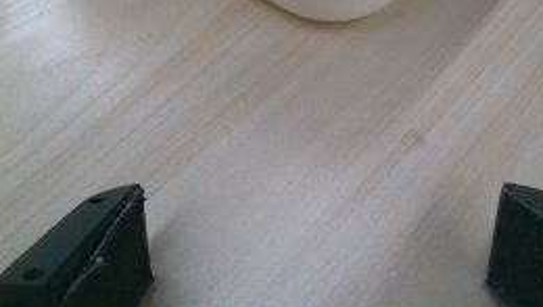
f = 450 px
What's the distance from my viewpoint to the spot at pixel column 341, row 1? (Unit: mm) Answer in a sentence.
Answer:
Along the camera's viewing axis, the spot at pixel column 341, row 1 is 133 millimeters out.
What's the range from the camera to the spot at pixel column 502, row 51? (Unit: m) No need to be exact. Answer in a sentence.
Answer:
The camera sees the spot at pixel column 502, row 51 at a depth of 0.14 meters.
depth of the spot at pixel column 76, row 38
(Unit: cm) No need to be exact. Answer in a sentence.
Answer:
From the viewpoint of this photo, the spot at pixel column 76, row 38 is 14 centimeters away.
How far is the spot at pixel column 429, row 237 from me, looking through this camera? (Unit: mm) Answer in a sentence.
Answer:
From the lens, the spot at pixel column 429, row 237 is about 107 millimeters away.
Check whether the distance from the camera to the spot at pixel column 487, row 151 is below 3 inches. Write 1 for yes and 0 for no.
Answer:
0
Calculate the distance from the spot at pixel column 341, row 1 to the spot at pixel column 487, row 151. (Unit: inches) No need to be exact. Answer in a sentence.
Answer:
The real-world distance between the spot at pixel column 341, row 1 and the spot at pixel column 487, row 151 is approximately 2 inches.
